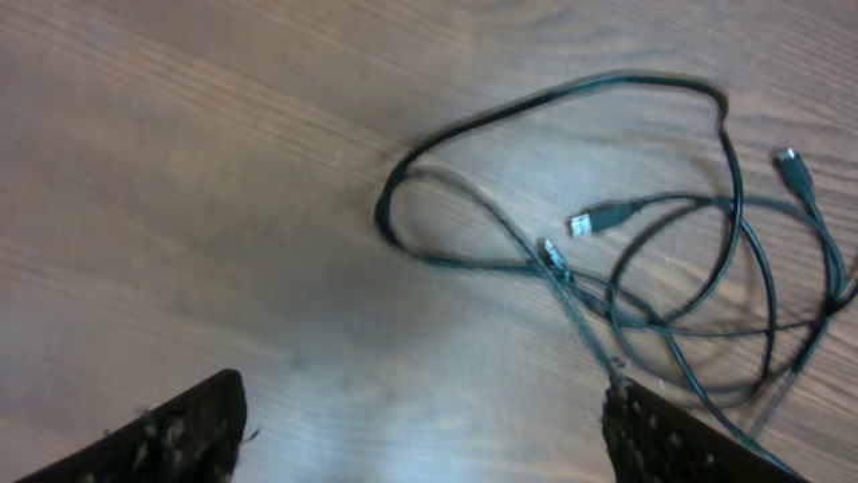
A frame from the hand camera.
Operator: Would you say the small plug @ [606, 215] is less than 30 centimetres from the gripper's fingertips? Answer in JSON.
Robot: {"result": true}
